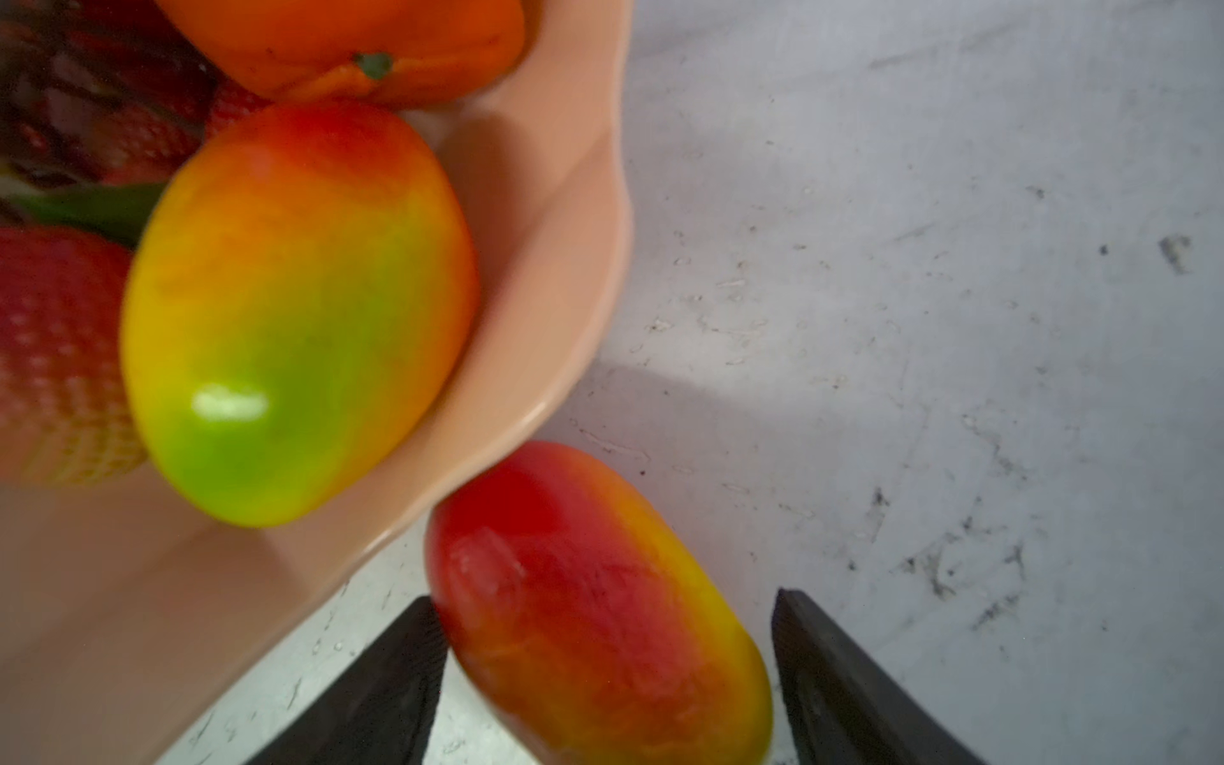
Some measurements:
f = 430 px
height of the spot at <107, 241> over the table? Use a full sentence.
Relative to the table, the height of the spot at <107, 241> is 6.1cm.

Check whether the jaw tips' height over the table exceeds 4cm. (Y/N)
N.

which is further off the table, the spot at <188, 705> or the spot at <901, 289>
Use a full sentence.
Of the spot at <188, 705> and the spot at <901, 289>, the spot at <188, 705> is higher.

